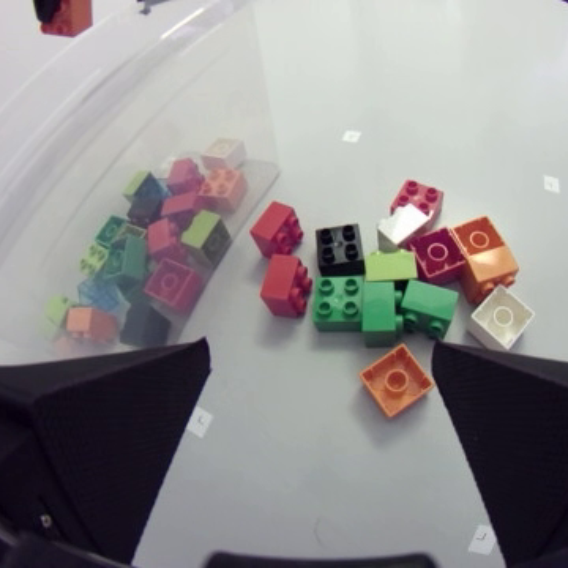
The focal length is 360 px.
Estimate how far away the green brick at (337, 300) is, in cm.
23.5
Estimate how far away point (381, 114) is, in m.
0.35
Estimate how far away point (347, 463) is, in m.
0.19
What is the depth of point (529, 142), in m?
0.30
